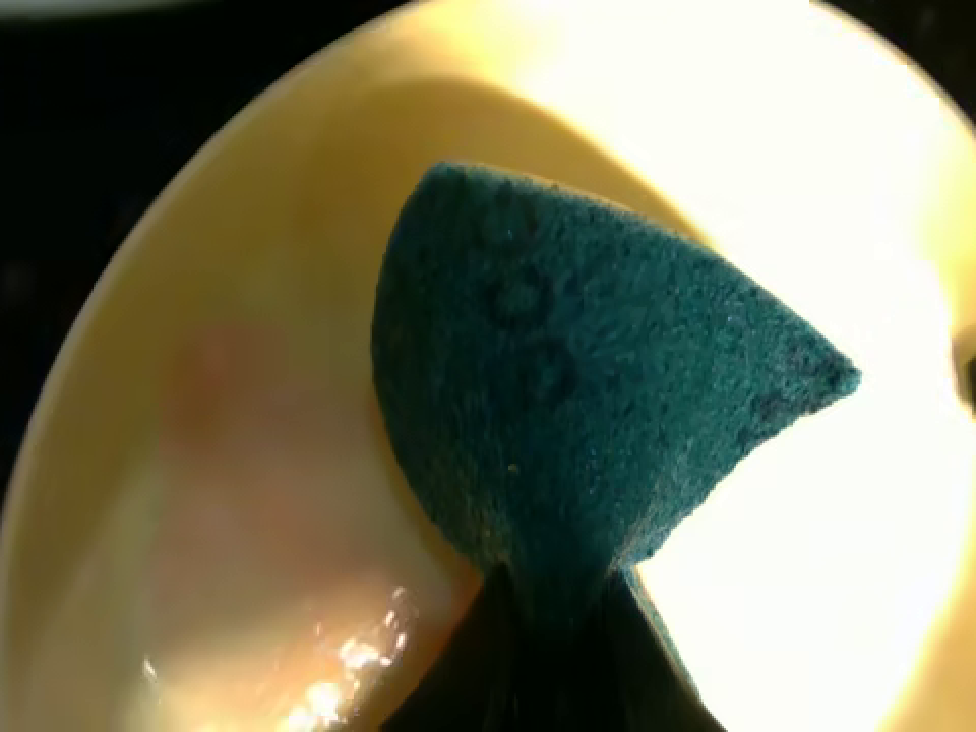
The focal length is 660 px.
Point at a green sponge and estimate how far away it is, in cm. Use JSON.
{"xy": [592, 364], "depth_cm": 8.4}
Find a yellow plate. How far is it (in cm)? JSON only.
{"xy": [855, 582], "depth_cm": 14.9}
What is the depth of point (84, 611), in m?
0.091
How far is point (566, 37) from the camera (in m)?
0.102
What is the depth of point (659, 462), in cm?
8.6
